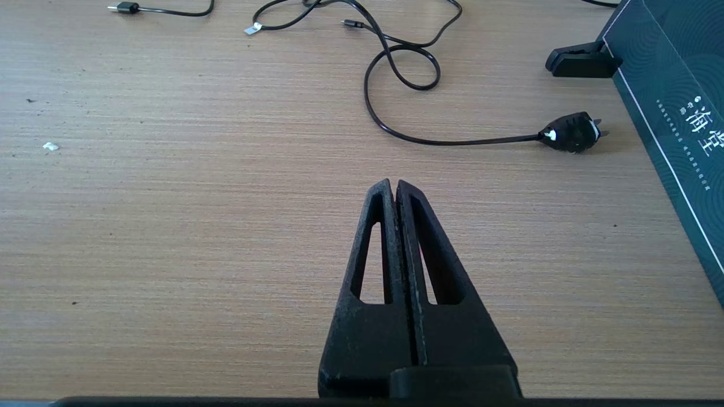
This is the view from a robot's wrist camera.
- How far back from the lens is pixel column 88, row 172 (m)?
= 0.287
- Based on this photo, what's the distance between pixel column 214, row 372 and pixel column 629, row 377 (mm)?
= 255
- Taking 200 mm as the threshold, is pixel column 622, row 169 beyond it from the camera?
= yes
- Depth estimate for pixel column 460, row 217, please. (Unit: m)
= 0.273
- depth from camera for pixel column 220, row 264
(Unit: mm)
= 251
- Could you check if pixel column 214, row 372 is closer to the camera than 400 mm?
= yes
